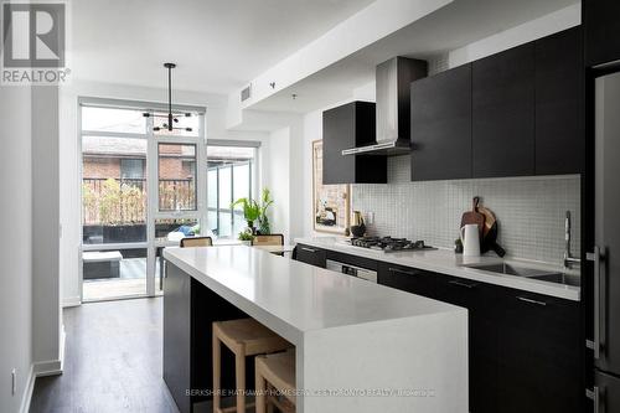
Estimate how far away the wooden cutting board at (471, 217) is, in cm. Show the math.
Edges: (475, 196), (480, 238)
Physical size ≈ 33.9 cm
Size in pixels = √((480 − 475)² + (238 − 196)²) = 42 px
Focal length ≈ 470 px
Distance from the camera = focal length × physical size ÷ size in pixels = 470 × 33.9 ÷ 42 = 379.4 cm
